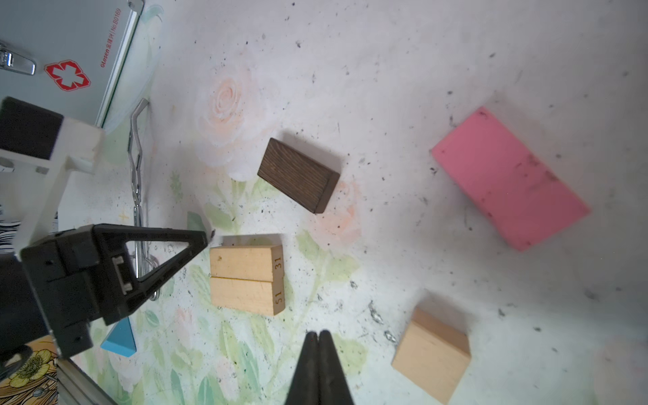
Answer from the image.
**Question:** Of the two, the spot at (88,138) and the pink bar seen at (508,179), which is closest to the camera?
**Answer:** the pink bar seen at (508,179)

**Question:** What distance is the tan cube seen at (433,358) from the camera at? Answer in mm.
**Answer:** 115 mm

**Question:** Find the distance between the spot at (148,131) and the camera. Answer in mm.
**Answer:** 288 mm

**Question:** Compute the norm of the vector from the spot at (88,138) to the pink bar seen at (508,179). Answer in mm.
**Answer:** 255 mm

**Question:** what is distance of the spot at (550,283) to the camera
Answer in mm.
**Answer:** 108 mm

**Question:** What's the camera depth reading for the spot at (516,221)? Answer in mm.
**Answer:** 102 mm

